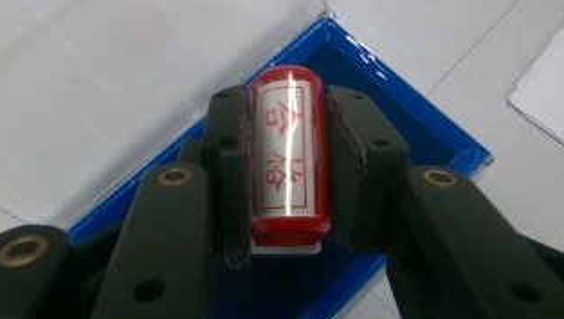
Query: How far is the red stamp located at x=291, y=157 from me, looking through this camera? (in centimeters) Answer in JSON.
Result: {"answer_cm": 10.2}
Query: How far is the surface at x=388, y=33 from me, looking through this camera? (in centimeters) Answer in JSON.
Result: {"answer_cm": 17.6}
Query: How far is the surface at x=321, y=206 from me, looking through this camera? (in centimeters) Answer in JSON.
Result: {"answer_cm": 10.2}
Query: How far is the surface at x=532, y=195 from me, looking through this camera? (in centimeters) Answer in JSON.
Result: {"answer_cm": 15.5}
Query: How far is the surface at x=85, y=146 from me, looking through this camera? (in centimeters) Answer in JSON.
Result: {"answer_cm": 15.9}
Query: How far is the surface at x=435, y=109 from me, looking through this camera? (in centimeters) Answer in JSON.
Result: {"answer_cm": 14.7}
